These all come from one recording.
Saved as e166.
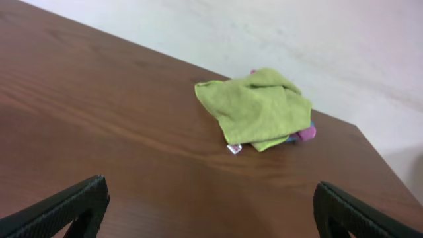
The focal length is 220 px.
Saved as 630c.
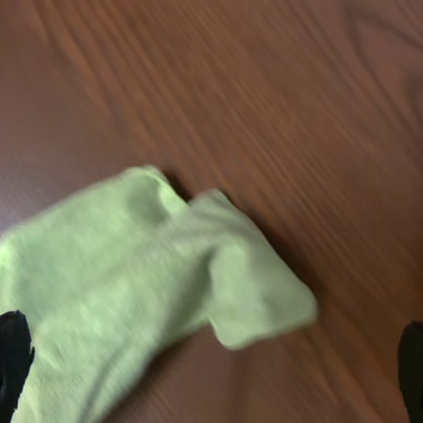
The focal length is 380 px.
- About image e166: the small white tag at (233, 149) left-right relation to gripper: Right.
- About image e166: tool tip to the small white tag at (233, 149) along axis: 26 cm.
